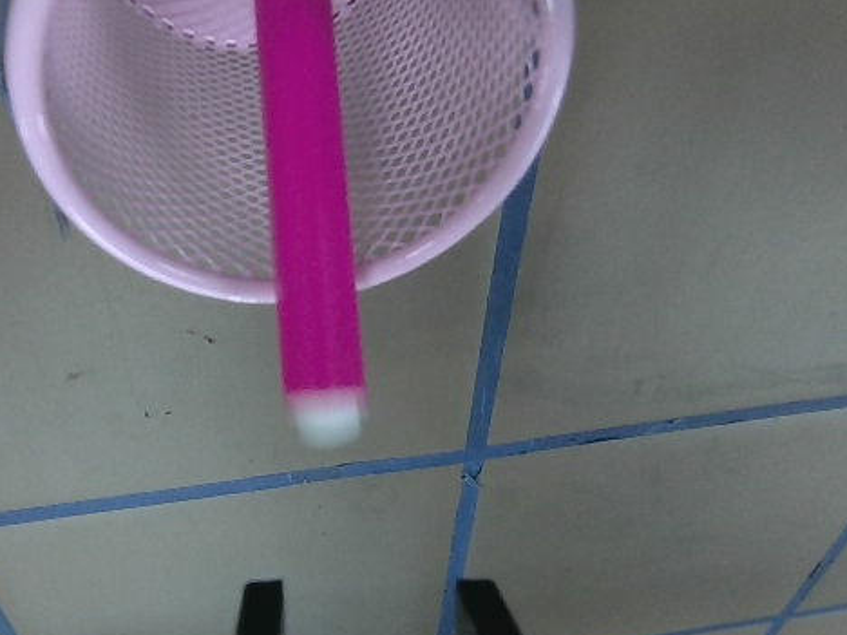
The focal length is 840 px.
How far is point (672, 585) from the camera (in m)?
0.507
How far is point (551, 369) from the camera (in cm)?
35.0
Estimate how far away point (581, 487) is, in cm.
41.6
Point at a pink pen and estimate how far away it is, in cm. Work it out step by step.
Pixel: (323, 364)
Edge pixels: (268, 173), (343, 167)
Span in the image = sqrt((343 - 268)^2 + (173 - 167)^2) = 75 px
True span ≈ 1.4 cm
Depth = focal length * true span / span in the image = 840 * 1.4 / 75 = 15.7 cm
